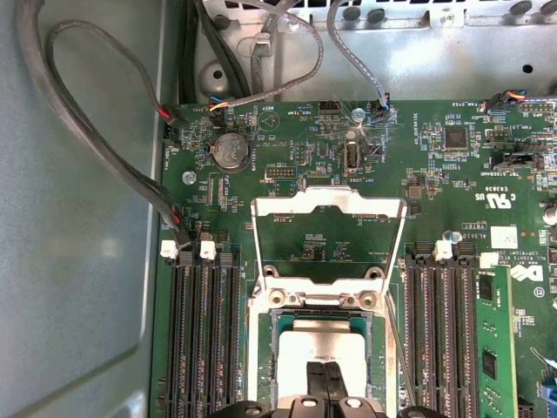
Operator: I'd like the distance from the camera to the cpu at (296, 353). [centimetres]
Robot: approximately 17.2 centimetres
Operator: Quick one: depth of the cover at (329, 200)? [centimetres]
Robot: approximately 13.6 centimetres
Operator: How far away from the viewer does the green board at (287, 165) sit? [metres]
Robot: approximately 0.193 metres
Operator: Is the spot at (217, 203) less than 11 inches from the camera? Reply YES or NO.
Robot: YES
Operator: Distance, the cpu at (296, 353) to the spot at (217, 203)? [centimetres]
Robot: approximately 8.9 centimetres
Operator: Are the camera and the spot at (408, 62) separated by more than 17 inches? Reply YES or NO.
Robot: NO
